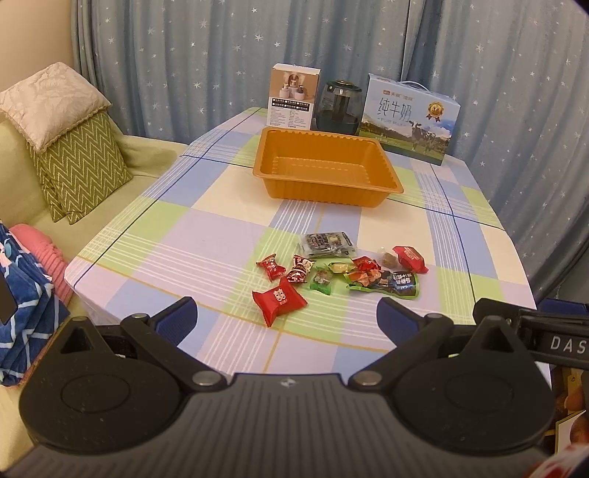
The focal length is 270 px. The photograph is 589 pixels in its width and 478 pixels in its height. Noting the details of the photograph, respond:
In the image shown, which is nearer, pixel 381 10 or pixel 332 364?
pixel 332 364

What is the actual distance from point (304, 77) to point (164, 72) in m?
0.726

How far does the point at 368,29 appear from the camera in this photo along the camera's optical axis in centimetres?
70.3

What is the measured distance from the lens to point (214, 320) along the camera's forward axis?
319 millimetres

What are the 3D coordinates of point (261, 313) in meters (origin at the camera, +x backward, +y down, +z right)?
(-0.334, 0.101, -0.032)

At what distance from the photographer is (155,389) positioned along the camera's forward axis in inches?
2.03

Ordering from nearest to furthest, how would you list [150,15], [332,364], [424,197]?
1. [332,364]
2. [424,197]
3. [150,15]

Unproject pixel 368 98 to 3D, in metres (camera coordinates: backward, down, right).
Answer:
(-0.674, -0.372, 0.223)

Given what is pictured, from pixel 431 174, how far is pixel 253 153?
489 millimetres

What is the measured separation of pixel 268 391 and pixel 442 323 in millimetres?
65

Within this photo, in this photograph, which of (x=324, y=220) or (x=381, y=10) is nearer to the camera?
(x=324, y=220)

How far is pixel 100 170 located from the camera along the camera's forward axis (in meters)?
0.930

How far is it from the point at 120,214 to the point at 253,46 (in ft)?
2.554

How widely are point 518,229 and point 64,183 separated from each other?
6.643 feet

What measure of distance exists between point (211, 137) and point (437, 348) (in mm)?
736

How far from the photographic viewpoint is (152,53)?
2.987 feet

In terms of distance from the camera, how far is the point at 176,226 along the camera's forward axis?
0.435 meters

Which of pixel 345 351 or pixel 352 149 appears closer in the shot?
pixel 345 351

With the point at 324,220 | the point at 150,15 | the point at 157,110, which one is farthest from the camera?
the point at 157,110

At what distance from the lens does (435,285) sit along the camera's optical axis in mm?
389

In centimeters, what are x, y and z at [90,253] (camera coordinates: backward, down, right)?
(-36.6, 3.3, -32.2)

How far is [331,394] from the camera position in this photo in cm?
5.5

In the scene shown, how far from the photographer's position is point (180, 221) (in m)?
0.446
